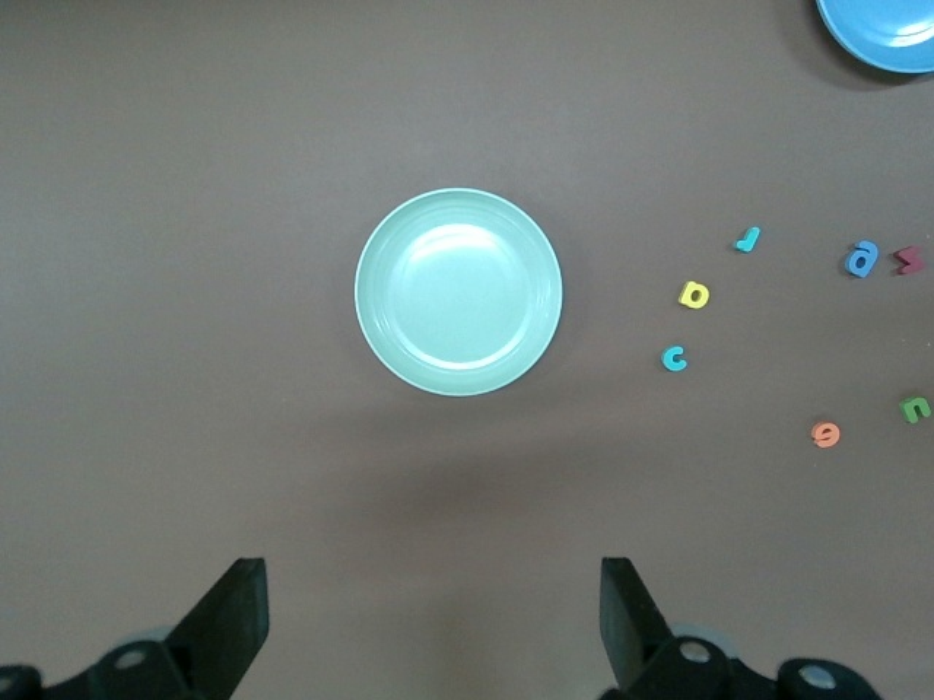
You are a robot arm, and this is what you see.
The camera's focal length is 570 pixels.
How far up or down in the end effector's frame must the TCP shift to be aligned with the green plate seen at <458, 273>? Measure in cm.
Up by 11 centimetres.
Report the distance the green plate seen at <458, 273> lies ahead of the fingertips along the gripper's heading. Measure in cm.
40 centimetres.
